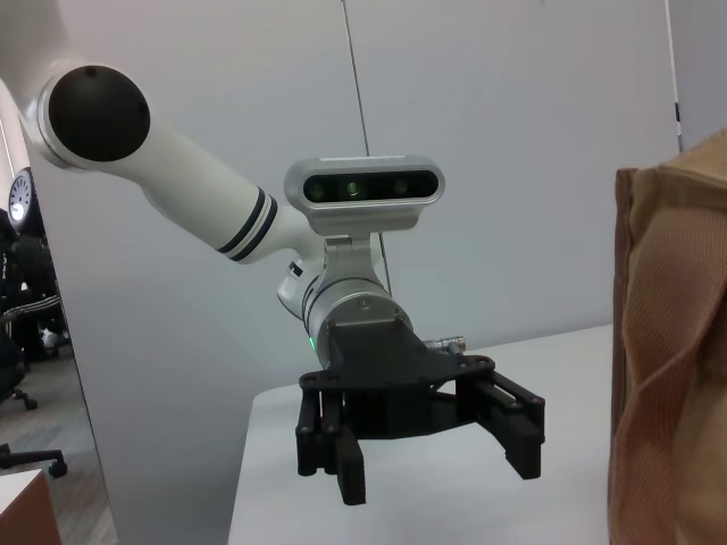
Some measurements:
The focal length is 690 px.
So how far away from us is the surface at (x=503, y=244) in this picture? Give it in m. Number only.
0.906
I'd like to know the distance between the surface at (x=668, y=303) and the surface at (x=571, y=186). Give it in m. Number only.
0.636
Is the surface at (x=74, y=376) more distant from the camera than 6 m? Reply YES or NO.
NO
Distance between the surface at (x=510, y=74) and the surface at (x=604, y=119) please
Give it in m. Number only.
0.141
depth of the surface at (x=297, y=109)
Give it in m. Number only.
0.845
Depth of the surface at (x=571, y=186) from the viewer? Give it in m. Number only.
0.910
